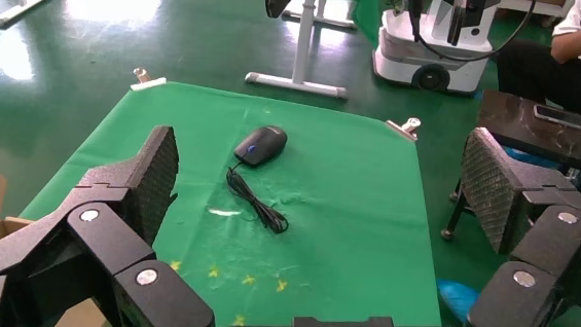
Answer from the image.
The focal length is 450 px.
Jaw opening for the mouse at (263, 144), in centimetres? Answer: 5.7 centimetres
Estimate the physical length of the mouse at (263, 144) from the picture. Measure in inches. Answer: 3.5 inches
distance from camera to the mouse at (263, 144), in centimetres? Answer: 75.7 centimetres
